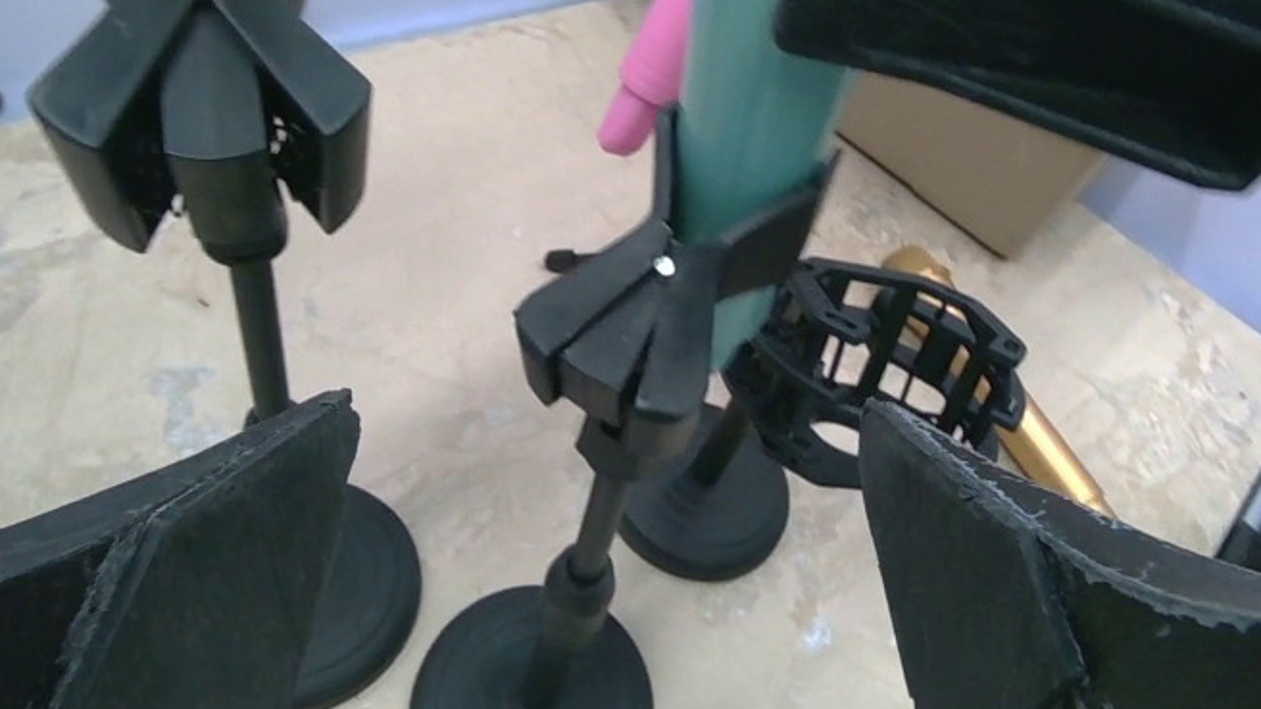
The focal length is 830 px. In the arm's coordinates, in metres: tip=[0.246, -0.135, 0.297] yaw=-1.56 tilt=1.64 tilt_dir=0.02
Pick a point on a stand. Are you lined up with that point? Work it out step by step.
Stand: pixel (200, 102)
Going straight down, the gripper lands: below the image
Error right in the image ≈ -0.079 m
Error up in the image ≈ 0.035 m
Image right, in the arm's axes = (cos(yaw), sin(yaw)) = (cos(-1.56), sin(-1.56)) = (0.011, -1.000)
Image up, in the arm's axes = (-sin(yaw), cos(yaw)) = (1.000, 0.011)
Move = error right × image right + error up × image up = -0.079 × (0.011, -1.000) + 0.035 × (1.000, 0.011) = (0.034, 0.079) m
Goal = tip + move = (0.246, -0.135) + (0.034, 0.079) = (0.280, -0.056) m
Length of the move = √(0.034² + 0.079²) = 0.086 m
Lined up (within 0.02 m)? 0.086 ≥ 0.02, so no
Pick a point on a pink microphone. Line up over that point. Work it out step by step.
Pink microphone: pixel (654, 64)
Going straight down, the gripper lands: below the image
Error right in the image ≈ 0.022 m
Error up in the image ≈ 0.227 m
Image right, in the arm's axes = (cos(yaw), sin(yaw)) = (cos(-1.56), sin(-1.56)) = (0.011, -1.000)
Image up, in the arm's axes = (-sin(yaw), cos(yaw)) = (1.000, 0.011)
Move = error right × image right + error up × image up = 0.022 × (0.011, -1.000) + 0.227 × (1.000, 0.011) = (0.227, -0.020) m
Goal = tip + move = (0.246, -0.135) + (0.227, -0.020) = (0.473, -0.155) m
Length of the move = √(0.227² + (-0.020)²) = 0.228 m
Lined up to begin with (within 0.02 m)? 0.228 ≥ 0.02, so no
